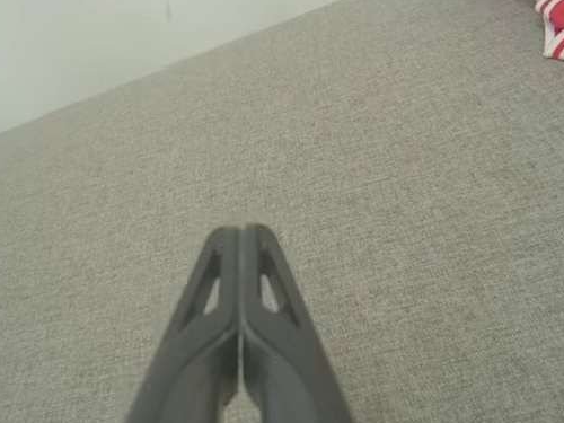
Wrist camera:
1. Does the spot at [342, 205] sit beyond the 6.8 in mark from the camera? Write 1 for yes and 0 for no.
1
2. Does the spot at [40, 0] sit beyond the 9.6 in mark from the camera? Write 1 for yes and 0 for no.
1
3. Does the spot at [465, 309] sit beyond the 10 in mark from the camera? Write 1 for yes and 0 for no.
0
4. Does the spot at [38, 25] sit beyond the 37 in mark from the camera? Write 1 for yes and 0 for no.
0
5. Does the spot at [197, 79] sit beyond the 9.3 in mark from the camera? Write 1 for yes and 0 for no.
1
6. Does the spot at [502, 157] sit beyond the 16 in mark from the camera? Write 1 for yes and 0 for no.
0
